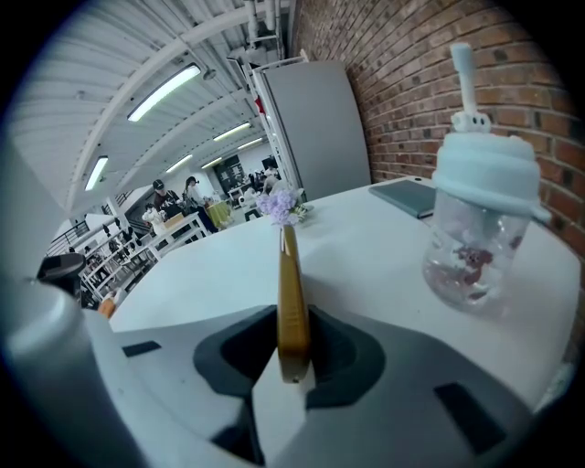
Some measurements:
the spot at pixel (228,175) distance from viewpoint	4.321m.
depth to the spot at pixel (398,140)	0.547m.
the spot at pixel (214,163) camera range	4.052m.
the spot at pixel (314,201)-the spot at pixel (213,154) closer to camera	The spot at pixel (314,201).
